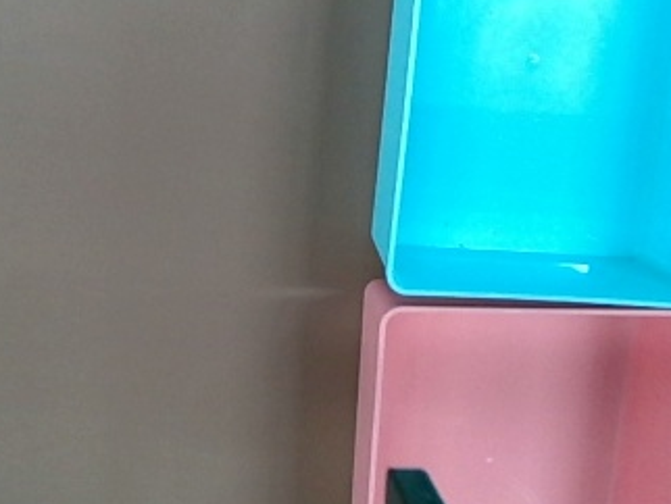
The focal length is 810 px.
| estimated depth of the point at column 1, row 332 | 62.1 cm. |
| the point at column 78, row 53 distance to camera | 57.9 cm. |
| sensor-to-point at column 207, row 98 distance | 60.4 cm. |
| the point at column 203, row 221 range from camera | 62.6 cm. |
| the point at column 188, row 261 to the point at column 203, row 221 straight line | 3.4 cm. |
| true distance the point at column 78, row 53 to the point at column 207, row 98 | 10.4 cm. |
| the point at column 188, row 261 z-depth | 63.2 cm. |
